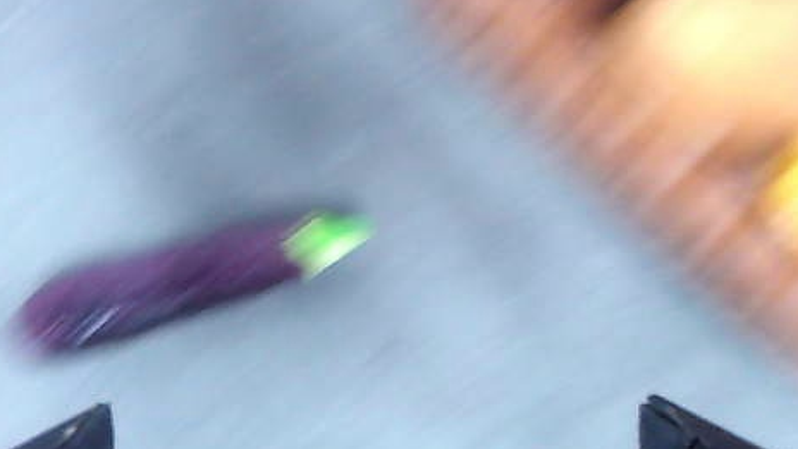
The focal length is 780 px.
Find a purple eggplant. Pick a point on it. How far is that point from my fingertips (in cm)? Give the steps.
Where the fingertips would meet: at (378, 425), depth ≈ 13.3 cm
Purple eggplant: at (109, 300), depth ≈ 37.6 cm
Ahead = object depth - fingertip depth = 37.6 - 13.3 = 24.3 cm
Right of the fingertips ≈ -13.0 cm
Down from the fingertips ≈ -1.1 cm
Total distance = √(ahead² + right² + down²) = √(24.3² + (-13.0)² + (-1.1)²) = 27.6 cm
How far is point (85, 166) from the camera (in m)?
0.430
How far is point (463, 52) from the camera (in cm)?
43.0
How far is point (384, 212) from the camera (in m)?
0.412
